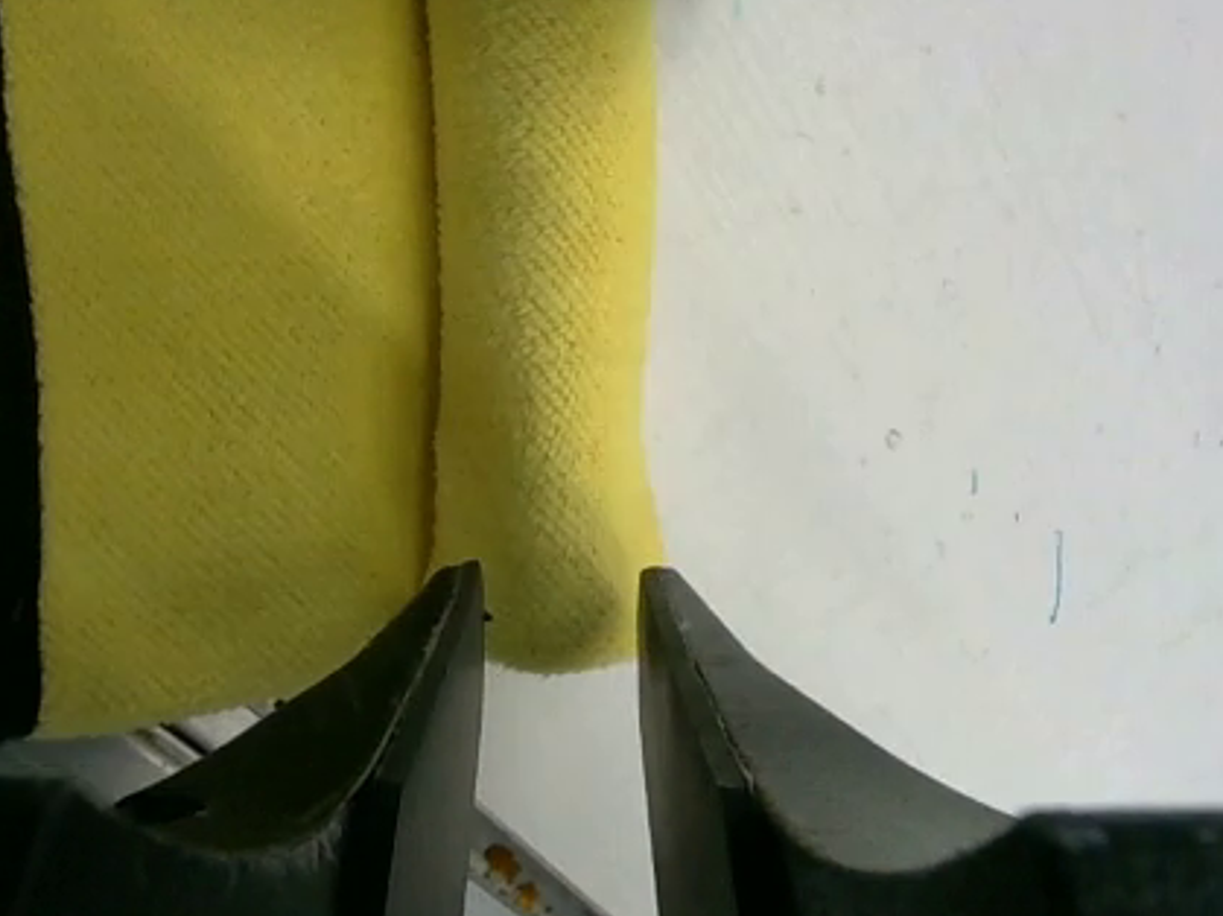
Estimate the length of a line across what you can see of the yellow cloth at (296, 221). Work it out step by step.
Real size ~ 8.1 cm
Opposite edges: (27, 237), (651, 200)
Apparent size = sqrt((651 - 27)**2 + (237 - 200)**2) = 625 px
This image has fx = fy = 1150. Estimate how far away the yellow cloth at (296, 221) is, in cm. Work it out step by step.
Depth = focal length * real size / apparent size = 1150 * 8.1 / 625 = 14.9 cm
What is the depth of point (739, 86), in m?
0.214
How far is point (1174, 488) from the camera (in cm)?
31.3
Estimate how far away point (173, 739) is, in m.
0.171
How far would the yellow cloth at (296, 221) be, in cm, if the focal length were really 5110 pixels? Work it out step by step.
Depth = focal length * real size / apparent size = 5110 * 8.1 / 625 = 66.2 cm
